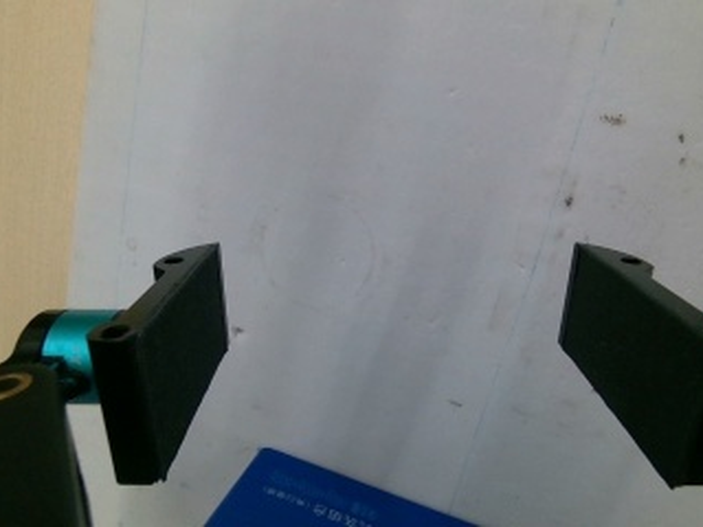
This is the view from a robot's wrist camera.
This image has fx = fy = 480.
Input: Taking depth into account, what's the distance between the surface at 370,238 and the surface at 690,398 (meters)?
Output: 0.136 meters
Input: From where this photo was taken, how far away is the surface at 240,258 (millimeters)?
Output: 209 millimeters
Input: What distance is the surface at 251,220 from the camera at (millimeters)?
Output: 205 millimeters
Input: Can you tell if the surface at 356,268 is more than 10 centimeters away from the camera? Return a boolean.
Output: true
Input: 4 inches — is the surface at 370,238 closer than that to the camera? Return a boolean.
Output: false
